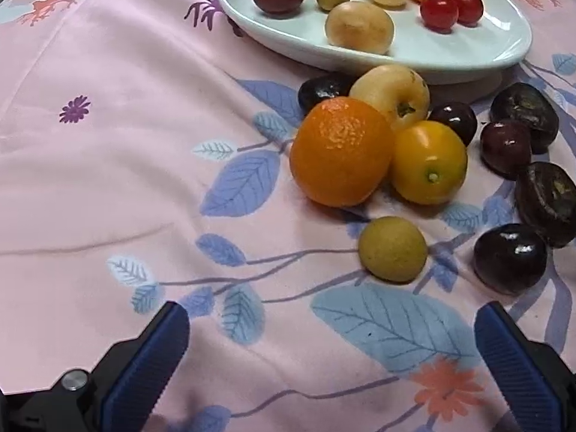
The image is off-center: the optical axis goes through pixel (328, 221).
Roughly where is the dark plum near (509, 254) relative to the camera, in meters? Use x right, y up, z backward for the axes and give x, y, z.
(0.070, -0.021, -0.131)
